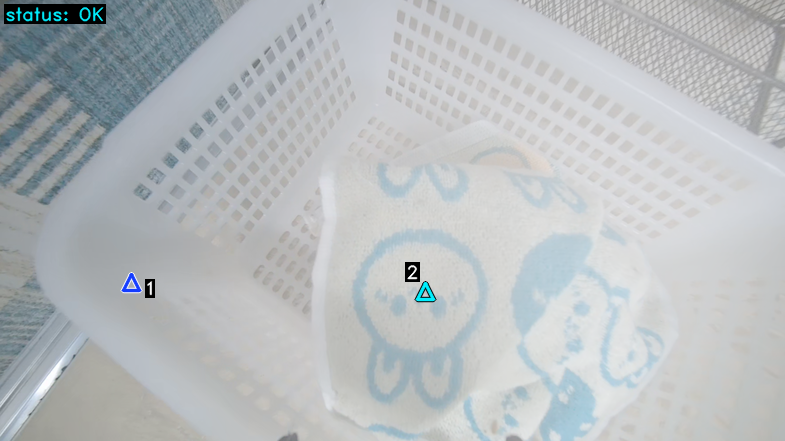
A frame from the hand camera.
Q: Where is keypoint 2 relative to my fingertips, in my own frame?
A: Right 10 mm / up 26 mm / forward 32 mm.
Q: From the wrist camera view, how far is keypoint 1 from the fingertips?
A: About 147 mm.
